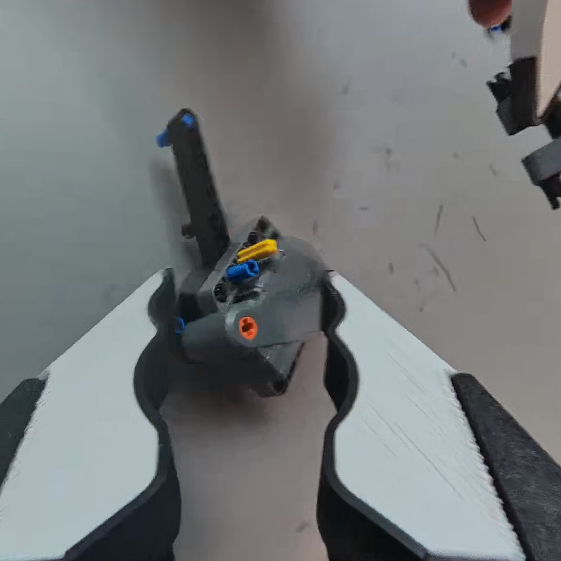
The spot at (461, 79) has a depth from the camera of 251 mm.
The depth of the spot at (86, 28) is 169 mm.
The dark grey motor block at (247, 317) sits 124 mm from the camera.
